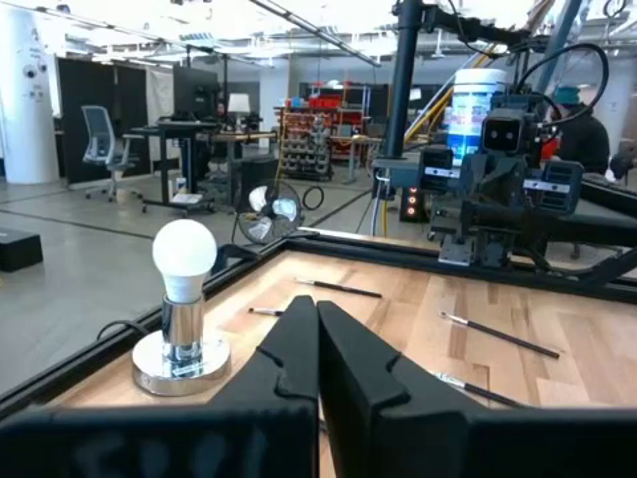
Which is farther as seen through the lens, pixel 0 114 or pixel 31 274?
pixel 0 114

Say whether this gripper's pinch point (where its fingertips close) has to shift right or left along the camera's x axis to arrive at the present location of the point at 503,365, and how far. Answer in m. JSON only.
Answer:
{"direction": "right", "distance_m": 0.157}

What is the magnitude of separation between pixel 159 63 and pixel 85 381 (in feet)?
15.092

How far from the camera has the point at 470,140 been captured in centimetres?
53.9

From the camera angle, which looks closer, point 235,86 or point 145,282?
point 145,282

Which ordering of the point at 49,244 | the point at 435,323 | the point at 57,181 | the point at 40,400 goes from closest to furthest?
the point at 40,400 → the point at 435,323 → the point at 49,244 → the point at 57,181

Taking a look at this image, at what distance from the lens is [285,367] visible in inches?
2.72

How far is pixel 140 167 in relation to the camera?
4217 millimetres

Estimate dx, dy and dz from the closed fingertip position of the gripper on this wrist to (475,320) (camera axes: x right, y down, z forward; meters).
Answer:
(0.157, 0.063, 0.338)

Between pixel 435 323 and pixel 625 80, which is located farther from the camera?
pixel 625 80

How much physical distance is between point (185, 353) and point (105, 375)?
0.222 ft

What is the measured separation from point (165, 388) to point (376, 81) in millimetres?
4307

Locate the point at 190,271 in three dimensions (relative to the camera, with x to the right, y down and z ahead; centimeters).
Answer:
(-11.0, 2.8, 35.9)

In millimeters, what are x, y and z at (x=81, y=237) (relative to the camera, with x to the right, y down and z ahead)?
(-1534, -13, 2651)

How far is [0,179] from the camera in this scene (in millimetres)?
3896

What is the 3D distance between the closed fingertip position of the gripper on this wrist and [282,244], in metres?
0.518

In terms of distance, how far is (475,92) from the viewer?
21.10 inches

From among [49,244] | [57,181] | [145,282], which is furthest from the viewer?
[57,181]

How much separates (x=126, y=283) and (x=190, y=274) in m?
1.931

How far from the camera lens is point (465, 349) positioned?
0.400m

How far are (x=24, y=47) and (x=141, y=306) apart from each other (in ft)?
10.313

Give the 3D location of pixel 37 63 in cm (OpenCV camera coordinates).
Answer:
(-252.6, -158.7, 364.4)

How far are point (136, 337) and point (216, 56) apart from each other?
430.3 cm

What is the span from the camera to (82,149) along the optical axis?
12.576 ft

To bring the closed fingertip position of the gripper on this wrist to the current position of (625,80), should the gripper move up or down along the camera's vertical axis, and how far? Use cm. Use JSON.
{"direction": "up", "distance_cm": 124.0}

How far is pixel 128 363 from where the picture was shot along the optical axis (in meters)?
0.363

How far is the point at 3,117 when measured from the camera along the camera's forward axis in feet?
11.910
